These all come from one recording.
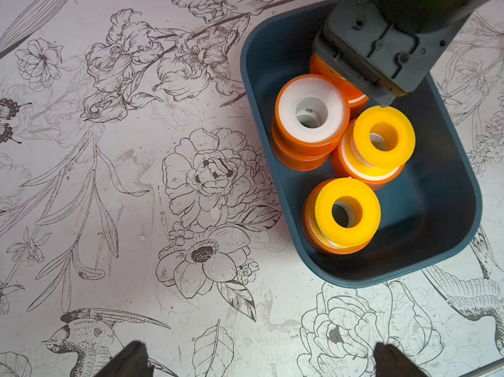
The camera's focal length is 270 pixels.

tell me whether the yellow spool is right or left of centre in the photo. right
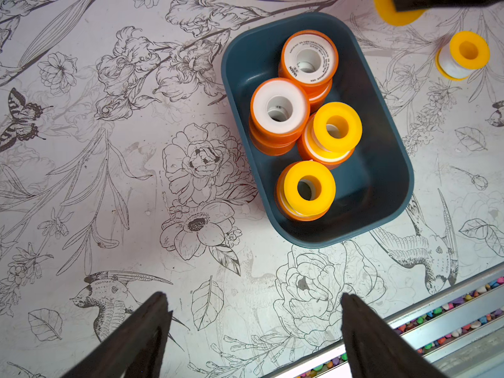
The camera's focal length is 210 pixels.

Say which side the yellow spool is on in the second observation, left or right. right
